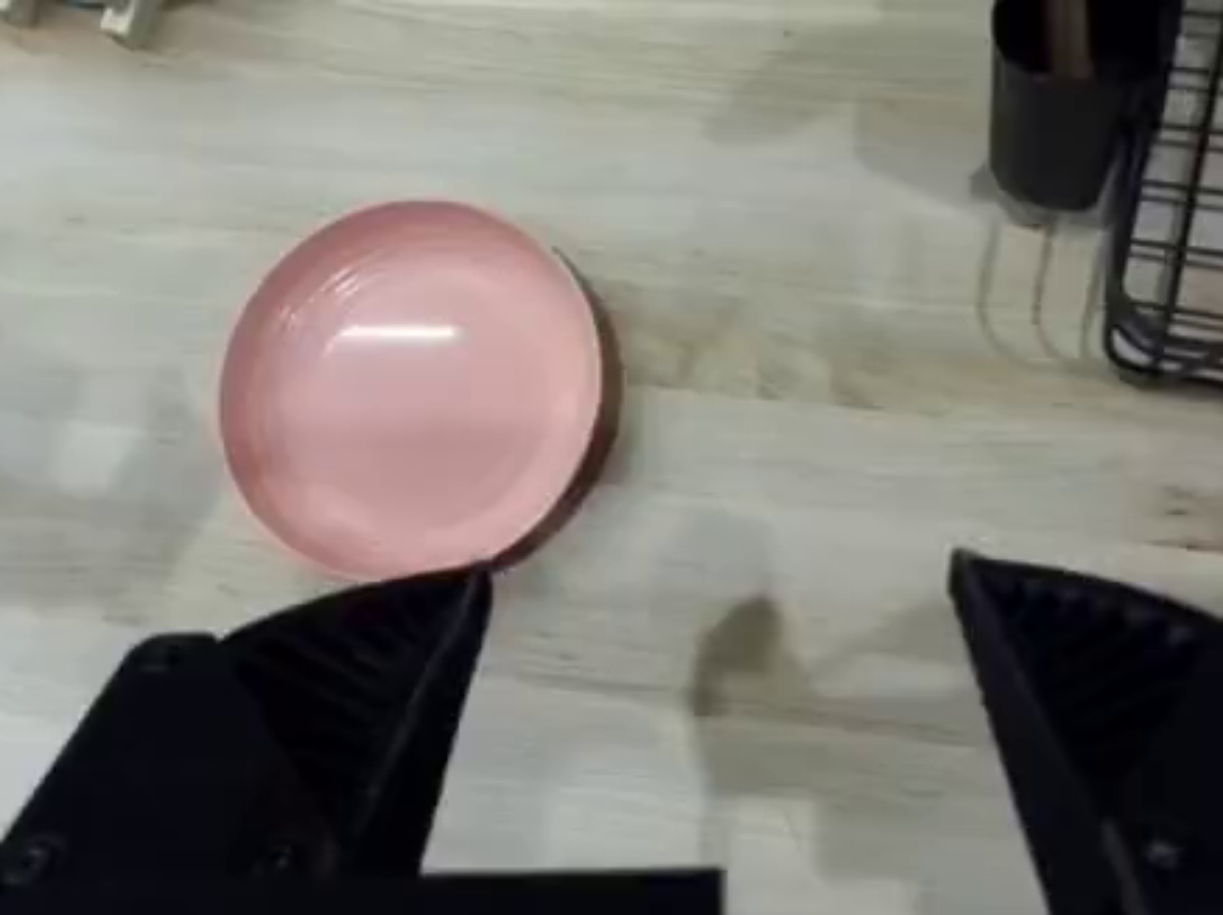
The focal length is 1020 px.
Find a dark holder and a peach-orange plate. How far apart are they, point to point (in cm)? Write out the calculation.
Dark holder: pixel (1059, 113), depth: about 34.6 cm
Peach-orange plate: pixel (418, 367), depth: about 47.2 cm
Offset across the image: about 26.2 cm
Depth offset = 47.2 - 34.6 = 12.6 cm
Straight-line distance = sqrt(offset across the image^2 + depth offset^2) = sqrt(26.2^2 + 12.6^2) = 29.1 cm
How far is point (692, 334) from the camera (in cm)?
46.2
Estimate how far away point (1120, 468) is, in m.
0.431
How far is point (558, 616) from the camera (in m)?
0.448
